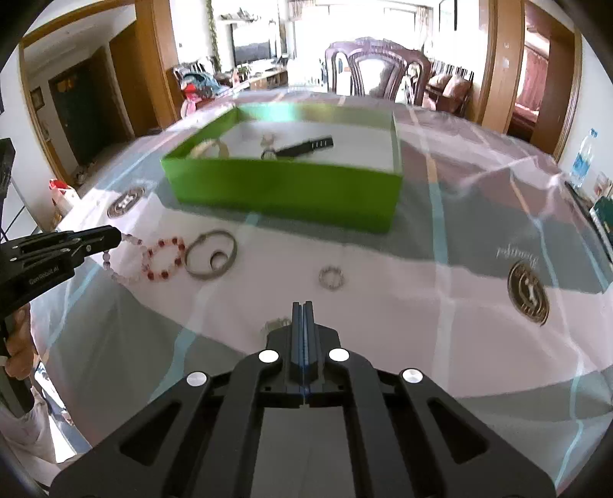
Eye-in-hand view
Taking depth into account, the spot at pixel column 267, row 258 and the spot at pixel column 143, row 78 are 383.4 cm apart.
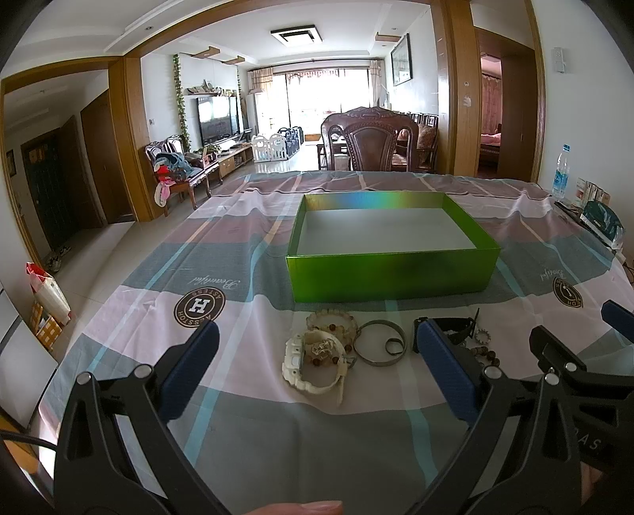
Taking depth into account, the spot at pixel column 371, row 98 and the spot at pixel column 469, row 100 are 394.6 cm apart.
